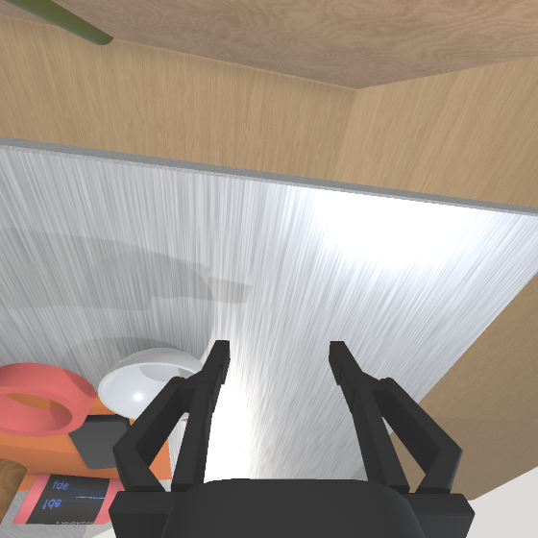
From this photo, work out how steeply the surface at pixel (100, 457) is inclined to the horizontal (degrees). roughly 0°
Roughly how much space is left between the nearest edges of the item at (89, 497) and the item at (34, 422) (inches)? roughly 6 inches
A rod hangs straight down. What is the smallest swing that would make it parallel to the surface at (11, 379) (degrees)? roughly 0°
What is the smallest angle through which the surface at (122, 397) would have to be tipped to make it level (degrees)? roughly 66°
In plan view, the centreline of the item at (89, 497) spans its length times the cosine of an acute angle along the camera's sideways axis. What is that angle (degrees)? roughly 36°
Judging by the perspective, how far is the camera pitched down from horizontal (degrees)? roughly 56°
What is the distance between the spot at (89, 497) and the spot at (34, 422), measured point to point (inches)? roughly 8 inches
